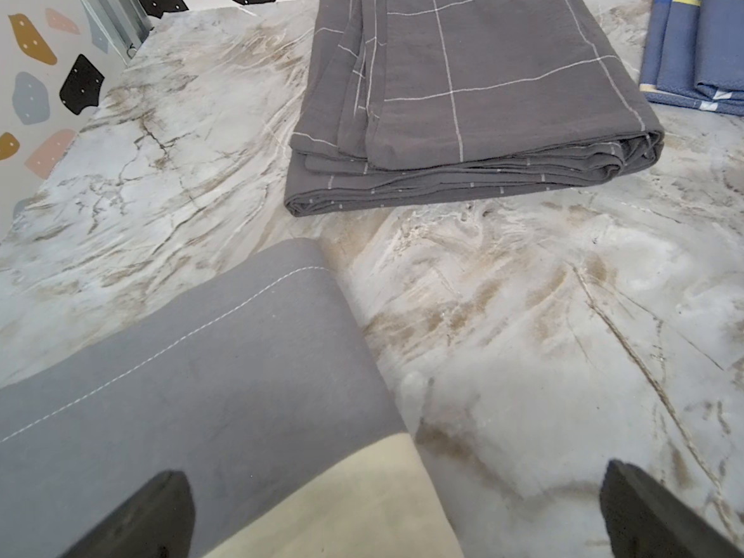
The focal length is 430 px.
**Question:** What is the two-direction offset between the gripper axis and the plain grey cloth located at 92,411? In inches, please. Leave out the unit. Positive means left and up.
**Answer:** +5.2, -2.2

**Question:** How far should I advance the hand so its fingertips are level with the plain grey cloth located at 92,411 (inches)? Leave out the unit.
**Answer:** 2.8

